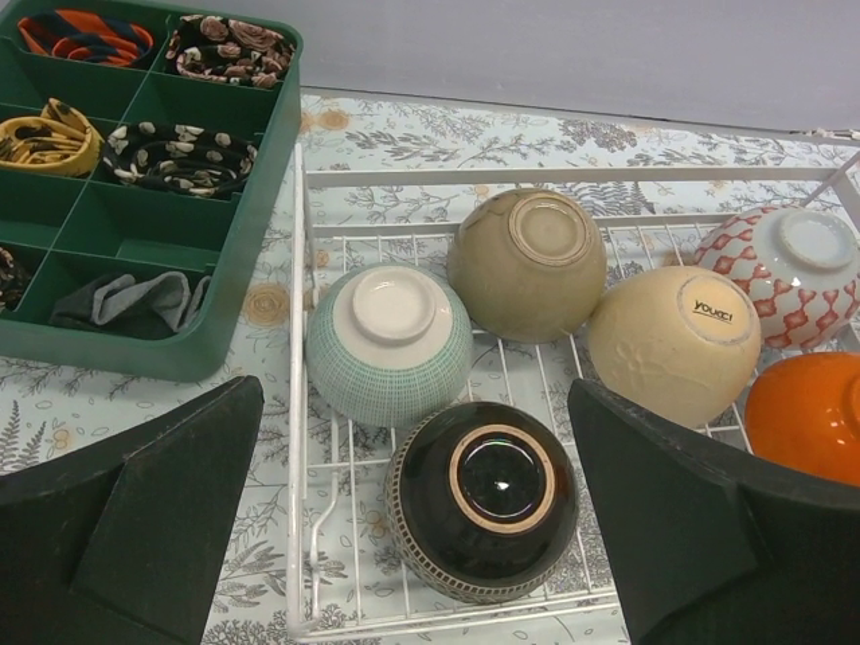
Input: how wide would u say the dark bowl located at (481, 507) is
Roughly is fine.
Output: 4 inches
Input: Find the depth of the orange bowl located at (801, 417). Roughly is fine.
Output: 13 inches
Input: Hey, which is nearer the camera, the dark bowl located at (481, 507) or the red-patterned white bowl located at (793, 258)?
Output: The dark bowl
